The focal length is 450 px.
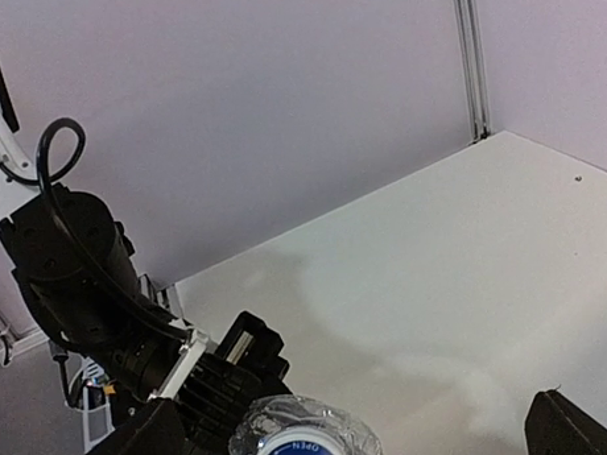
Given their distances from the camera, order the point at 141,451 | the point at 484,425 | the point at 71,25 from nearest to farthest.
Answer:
the point at 141,451, the point at 484,425, the point at 71,25

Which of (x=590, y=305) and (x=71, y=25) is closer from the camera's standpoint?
(x=590, y=305)

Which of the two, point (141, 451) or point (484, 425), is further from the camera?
point (484, 425)

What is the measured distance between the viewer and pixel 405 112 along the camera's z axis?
82.6cm

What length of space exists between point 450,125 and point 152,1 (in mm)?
625

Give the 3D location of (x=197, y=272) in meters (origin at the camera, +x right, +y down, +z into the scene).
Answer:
(-0.192, 0.082, 0.797)

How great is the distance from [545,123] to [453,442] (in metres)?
0.603

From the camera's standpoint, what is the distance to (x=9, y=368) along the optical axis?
64.0 cm

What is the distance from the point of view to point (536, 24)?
62.8cm

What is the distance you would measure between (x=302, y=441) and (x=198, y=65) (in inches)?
24.81

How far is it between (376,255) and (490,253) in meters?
0.162

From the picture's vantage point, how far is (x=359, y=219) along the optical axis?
0.731 meters

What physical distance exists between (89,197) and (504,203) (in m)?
0.605

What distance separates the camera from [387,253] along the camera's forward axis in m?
0.635

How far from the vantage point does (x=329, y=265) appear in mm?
652

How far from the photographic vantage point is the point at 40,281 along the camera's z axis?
0.609ft

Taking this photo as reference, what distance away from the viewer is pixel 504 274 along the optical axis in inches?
20.81

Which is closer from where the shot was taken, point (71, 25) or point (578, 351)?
point (578, 351)

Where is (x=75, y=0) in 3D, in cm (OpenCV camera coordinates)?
(-33.3, -31.2, 52.9)

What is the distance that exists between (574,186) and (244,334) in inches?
24.19

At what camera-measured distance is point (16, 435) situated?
1.676ft

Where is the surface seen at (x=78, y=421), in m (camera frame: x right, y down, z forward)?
(-0.303, 0.260, 0.515)

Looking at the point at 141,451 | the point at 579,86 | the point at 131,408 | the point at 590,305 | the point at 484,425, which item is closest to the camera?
the point at 141,451
